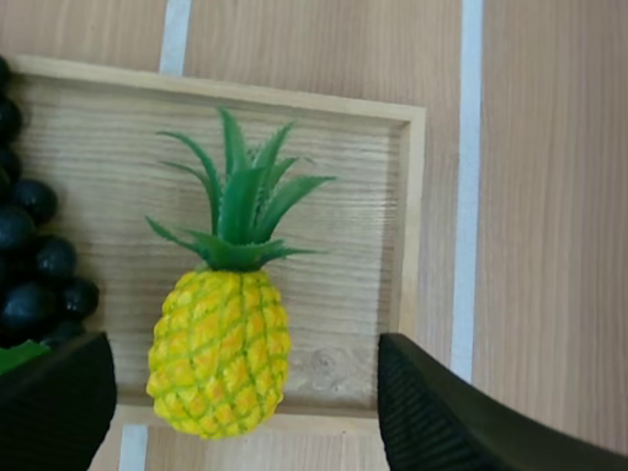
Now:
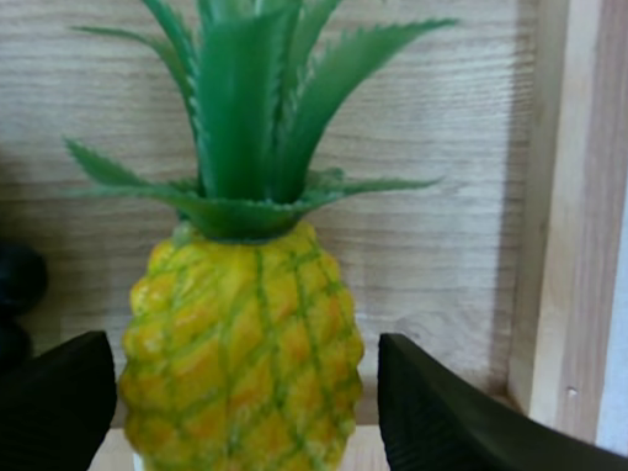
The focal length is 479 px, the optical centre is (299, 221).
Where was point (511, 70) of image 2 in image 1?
[383, 208]
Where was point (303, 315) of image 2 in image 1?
[261, 309]
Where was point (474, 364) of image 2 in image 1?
[362, 387]
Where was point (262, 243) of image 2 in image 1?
[243, 273]
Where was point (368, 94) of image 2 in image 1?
[304, 213]
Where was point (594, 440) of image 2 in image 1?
hidden
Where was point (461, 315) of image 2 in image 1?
[354, 352]
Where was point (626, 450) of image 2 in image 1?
hidden
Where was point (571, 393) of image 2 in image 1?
hidden
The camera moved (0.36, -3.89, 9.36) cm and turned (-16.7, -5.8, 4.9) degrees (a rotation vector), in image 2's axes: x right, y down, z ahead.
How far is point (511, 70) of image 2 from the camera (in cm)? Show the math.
Match in image 1: (383, 208)
Lens distortion: small
Corrected for the turn = (383, 208) rotated by (16.7, 5.8, -4.9) degrees = (433, 51)
Parallax in x = 433 - 511 = -78 px
Pixels from centre = 433 - 299 = 134 px
Depth = (focal length * move right - pixels from centre * move ahead) / parallax = (479 * 0.36 - 134 * 9.36) / (-78) = (172.44 - 1254.24) / (-78) = -1081.8 / (-78) = 13.9 cm
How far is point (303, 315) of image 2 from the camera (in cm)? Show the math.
Match in image 1: (261, 309)
Lens distortion: small
Corrected for the turn = (261, 309) rotated by (16.7, 5.8, -4.9) degrees = (312, 169)
Parallax in y = 169 - 315 = -146 px
Pixels from centre = 169 - 221 = -52 px
Depth = (focal length * move down - pixels from centre * move ahead) / parallax = (479 * (-3.89) - (-52) * 9.36) / (-146) = (-1863.31 - (-486.72)) / (-146) = -1376.59 / (-146) = 9.4 cm
